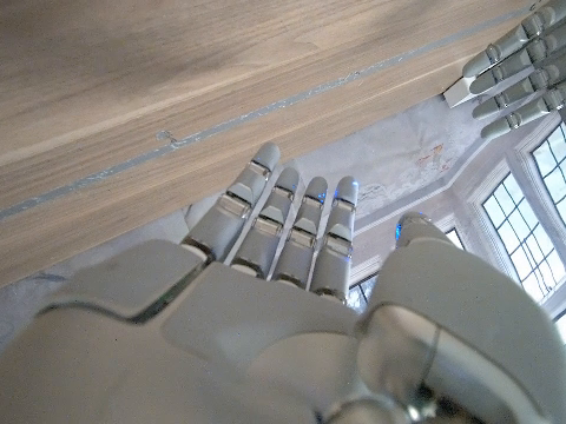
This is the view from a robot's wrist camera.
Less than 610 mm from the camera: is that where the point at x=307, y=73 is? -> Yep
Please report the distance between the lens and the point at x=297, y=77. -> Approx. 301 mm
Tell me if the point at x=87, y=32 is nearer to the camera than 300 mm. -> Yep
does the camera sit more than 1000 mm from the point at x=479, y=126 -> Nope
